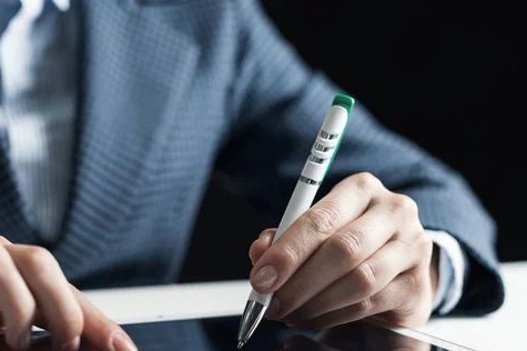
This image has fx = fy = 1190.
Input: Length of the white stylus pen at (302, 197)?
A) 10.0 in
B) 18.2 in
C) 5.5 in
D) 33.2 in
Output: C
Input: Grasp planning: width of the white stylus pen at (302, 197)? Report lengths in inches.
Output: 0.4 in
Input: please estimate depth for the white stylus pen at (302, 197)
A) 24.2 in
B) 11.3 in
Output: A
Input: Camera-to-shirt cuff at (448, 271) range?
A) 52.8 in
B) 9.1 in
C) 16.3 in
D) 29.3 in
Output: D
